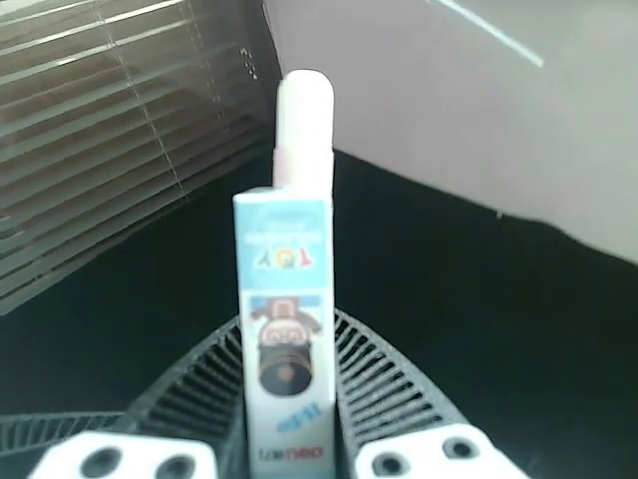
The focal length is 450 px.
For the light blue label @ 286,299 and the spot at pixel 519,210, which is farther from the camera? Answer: I'd go with the spot at pixel 519,210.
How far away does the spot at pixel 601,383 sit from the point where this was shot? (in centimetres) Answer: 33.1cm, roughly.
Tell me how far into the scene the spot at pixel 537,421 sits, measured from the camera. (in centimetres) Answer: Estimated at 32.0cm.
